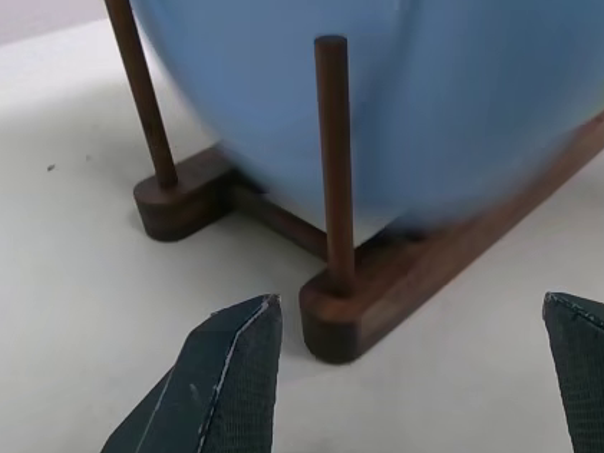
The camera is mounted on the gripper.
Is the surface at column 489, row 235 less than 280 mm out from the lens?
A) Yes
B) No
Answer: A
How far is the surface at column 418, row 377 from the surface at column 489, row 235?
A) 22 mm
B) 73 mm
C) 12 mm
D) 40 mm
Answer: B
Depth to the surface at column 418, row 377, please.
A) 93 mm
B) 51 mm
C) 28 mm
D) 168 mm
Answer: D
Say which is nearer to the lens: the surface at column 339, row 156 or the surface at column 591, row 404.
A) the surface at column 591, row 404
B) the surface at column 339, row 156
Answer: A
